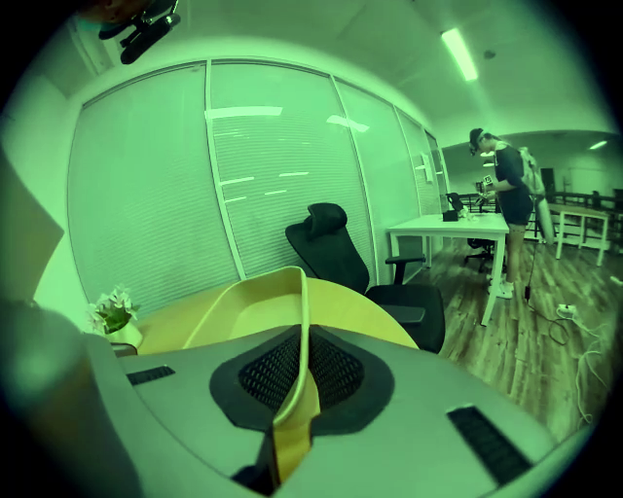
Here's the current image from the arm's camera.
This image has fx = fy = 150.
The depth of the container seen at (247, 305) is 17.4 centimetres.
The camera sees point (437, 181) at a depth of 196.7 centimetres.
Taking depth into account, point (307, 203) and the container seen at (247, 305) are 85.9 centimetres apart.
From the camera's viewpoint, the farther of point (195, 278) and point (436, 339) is point (195, 278).
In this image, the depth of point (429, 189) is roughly 178.5 centimetres.
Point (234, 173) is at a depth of 71.5 centimetres.
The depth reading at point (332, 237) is 87.5 centimetres.
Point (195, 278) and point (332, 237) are 81.8 centimetres apart.
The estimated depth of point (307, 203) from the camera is 93.7 centimetres.
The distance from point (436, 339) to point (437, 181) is 283.9 centimetres.
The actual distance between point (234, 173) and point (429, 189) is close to 255.5 centimetres.
